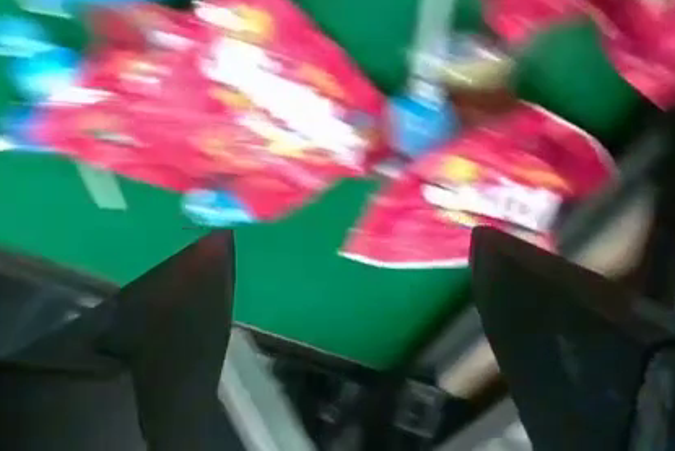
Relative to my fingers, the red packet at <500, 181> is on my right.
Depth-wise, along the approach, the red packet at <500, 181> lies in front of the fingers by 6 cm.
